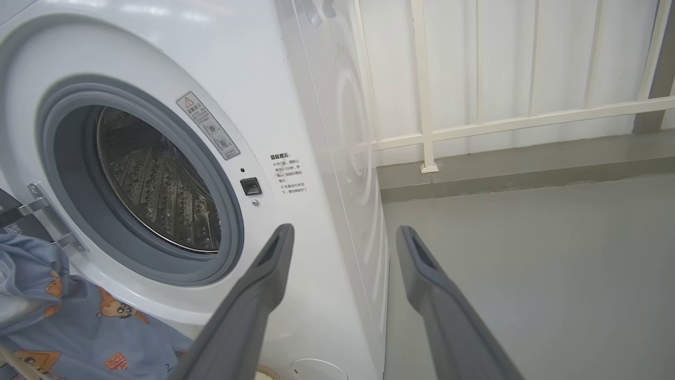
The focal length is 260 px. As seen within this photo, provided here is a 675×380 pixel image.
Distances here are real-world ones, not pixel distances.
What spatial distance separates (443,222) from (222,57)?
2.858ft

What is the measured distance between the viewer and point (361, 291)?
0.391 m

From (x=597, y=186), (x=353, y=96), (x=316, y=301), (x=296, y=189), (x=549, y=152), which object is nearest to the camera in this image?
(x=296, y=189)

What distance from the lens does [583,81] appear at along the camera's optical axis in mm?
880

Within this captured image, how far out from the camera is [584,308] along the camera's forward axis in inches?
20.89

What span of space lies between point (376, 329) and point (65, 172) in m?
0.572

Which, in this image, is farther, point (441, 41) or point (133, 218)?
point (441, 41)

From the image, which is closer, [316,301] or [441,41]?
[316,301]

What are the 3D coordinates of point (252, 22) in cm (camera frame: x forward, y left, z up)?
(21.4, 7.1, 14.2)

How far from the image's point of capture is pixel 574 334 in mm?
490

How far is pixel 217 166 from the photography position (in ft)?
1.029

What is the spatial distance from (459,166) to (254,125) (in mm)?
1050

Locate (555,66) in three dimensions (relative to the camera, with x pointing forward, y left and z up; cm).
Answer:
(88.2, -77.2, 44.4)

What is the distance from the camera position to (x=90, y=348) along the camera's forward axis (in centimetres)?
25.7

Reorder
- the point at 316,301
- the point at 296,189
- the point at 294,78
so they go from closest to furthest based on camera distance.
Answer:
the point at 294,78 < the point at 296,189 < the point at 316,301

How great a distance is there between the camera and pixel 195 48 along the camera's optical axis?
0.766 ft

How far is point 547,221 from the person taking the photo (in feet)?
2.617

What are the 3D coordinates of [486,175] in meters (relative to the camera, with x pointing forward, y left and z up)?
(0.998, -0.578, 0.062)

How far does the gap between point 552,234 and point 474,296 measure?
347mm

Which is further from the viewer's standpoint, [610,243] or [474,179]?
[474,179]

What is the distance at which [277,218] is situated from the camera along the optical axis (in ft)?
1.054

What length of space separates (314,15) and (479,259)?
2.400 ft
